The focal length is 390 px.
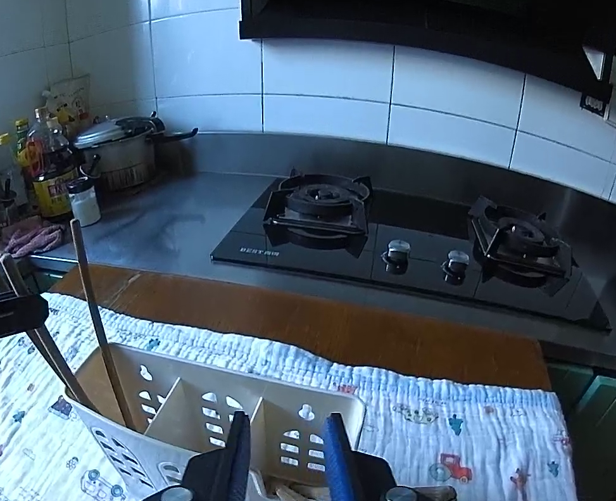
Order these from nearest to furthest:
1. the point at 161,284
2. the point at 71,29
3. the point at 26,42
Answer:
1. the point at 161,284
2. the point at 26,42
3. the point at 71,29

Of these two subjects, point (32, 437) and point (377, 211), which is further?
point (377, 211)

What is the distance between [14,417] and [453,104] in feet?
3.450

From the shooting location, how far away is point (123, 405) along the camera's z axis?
0.263 metres

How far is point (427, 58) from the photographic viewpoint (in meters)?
0.843

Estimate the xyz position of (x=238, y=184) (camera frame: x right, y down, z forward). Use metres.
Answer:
(-0.177, -0.174, 0.998)

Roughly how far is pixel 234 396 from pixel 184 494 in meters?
0.182

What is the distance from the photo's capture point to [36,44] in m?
0.843

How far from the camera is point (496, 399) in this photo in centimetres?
39.2

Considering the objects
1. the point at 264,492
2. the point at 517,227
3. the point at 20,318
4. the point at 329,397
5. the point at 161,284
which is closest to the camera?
the point at 20,318

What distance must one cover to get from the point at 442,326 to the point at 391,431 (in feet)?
0.674

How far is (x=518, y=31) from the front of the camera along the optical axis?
27.70 inches

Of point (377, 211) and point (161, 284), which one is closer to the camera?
point (161, 284)

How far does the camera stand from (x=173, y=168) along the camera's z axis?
1102mm

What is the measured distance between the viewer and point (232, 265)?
2.154 feet

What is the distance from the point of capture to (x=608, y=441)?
535 mm

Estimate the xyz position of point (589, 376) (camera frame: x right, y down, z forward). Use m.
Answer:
(0.491, 0.185, 0.517)

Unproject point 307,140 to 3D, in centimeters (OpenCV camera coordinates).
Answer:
(0.1, -28.9, 99.4)

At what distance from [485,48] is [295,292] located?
0.705 metres

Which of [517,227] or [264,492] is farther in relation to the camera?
[517,227]

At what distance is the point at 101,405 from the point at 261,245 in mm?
488

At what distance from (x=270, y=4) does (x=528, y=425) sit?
0.969m

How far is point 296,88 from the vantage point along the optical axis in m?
0.954
